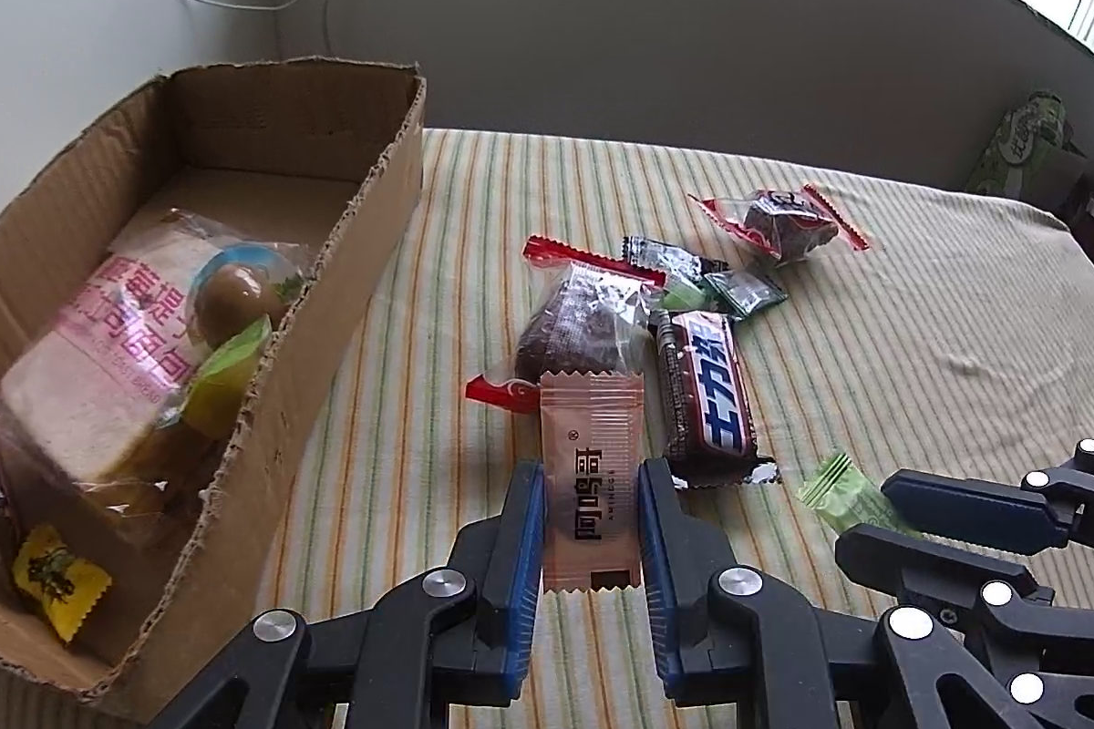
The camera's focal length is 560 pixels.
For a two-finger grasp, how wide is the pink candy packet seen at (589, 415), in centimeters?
1.9 centimeters
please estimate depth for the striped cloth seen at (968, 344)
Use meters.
0.258 meters
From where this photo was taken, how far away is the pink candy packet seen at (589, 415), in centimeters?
11.6 centimeters
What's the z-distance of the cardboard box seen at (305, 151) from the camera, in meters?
0.248 meters
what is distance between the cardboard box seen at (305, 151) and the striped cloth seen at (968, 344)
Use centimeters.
36.5 centimeters
